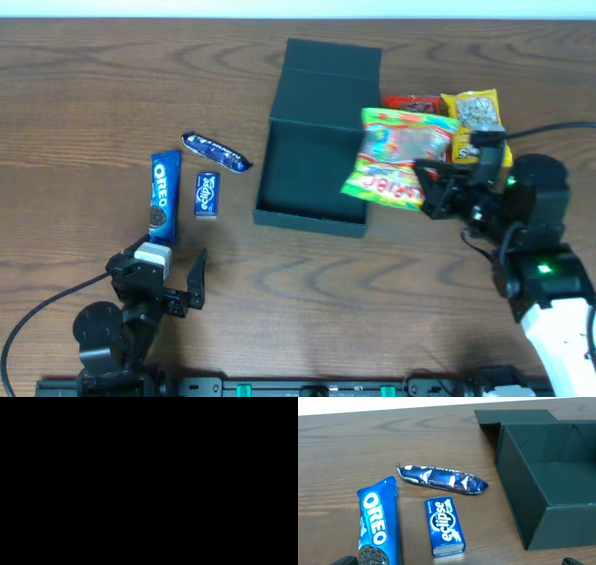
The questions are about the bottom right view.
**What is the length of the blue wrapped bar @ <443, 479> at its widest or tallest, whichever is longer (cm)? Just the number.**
14.1

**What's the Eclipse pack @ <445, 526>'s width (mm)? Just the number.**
37

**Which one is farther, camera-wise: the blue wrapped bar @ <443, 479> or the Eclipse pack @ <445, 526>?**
blue wrapped bar

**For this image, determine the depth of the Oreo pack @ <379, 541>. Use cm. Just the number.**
22.3

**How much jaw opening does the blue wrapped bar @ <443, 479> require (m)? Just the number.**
0.032

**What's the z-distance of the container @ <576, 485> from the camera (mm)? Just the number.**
355

